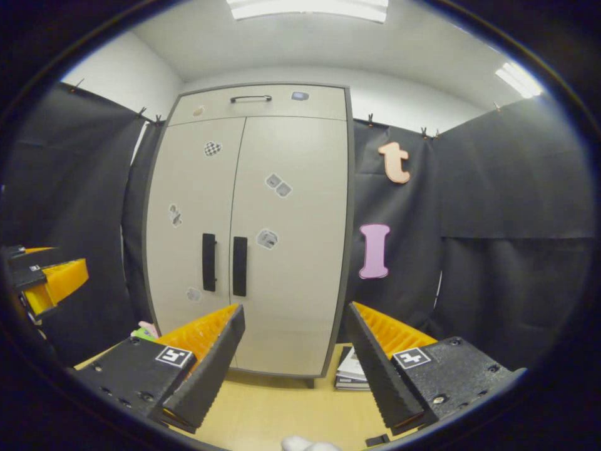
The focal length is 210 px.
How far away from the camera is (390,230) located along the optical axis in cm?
96.2

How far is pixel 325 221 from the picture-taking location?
0.427 meters

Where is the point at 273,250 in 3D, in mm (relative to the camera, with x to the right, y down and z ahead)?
(-58, 62, 427)

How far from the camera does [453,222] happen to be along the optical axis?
852mm

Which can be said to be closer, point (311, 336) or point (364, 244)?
point (311, 336)

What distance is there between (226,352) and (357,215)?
3.105ft

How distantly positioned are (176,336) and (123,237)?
1.157 m

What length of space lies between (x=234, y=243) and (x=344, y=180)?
0.283m

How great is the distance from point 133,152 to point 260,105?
0.896m

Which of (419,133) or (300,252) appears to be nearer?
(300,252)

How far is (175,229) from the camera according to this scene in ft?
1.367

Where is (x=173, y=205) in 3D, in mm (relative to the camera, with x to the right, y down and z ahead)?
(-305, -58, 415)

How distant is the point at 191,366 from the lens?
59 millimetres

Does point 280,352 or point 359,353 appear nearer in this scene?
point 359,353

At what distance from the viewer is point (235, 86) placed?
0.434 metres

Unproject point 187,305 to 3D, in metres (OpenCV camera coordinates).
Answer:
(-0.294, 0.237, 0.425)

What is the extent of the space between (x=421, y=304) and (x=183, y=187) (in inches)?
51.06

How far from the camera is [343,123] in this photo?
0.431 metres

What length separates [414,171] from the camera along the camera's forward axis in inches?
38.44

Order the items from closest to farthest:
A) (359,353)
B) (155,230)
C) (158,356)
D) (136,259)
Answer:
1. (158,356)
2. (359,353)
3. (155,230)
4. (136,259)

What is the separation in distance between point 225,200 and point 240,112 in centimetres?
27.3

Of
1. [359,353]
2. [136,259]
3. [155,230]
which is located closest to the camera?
[359,353]

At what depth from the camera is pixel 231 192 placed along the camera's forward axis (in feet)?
1.396
